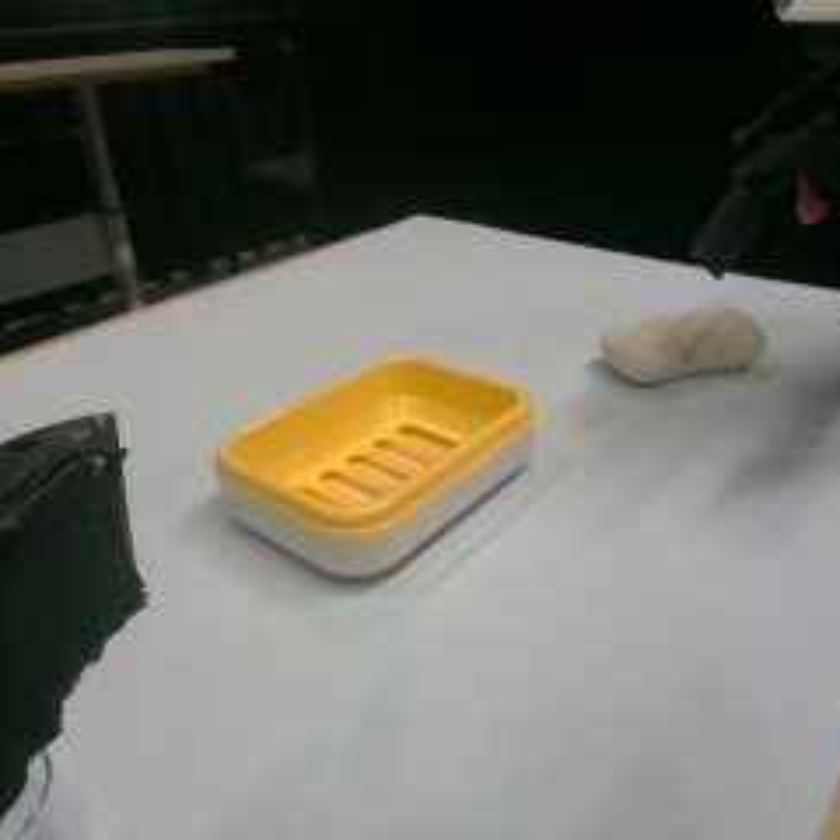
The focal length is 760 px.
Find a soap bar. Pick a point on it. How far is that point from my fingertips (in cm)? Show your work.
Where the fingertips would meet: at (495, 470), depth ≈ 11.4 cm
Soap bar: at (659, 348), depth ≈ 42.3 cm
Forward = object depth − fingertip depth = 42.3 − 11.4 = 30.9 cm
Right of the fingertips ≈ 11.8 cm
Down from the fingertips ≈ -4.8 cm
Straight-line distance = √(forward² + right² + down²) = √(30.9² + 11.8² + (-4.8)²) = 33.4 cm
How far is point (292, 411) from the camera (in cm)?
34.7
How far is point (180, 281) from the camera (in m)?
2.34
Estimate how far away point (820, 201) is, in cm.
36.0
